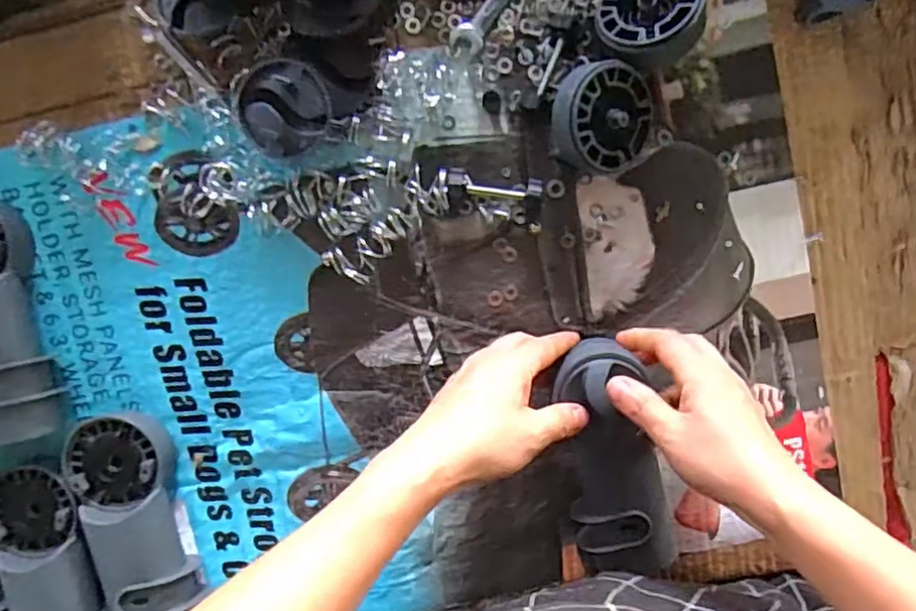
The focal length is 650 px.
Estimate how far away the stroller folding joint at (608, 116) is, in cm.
40.9
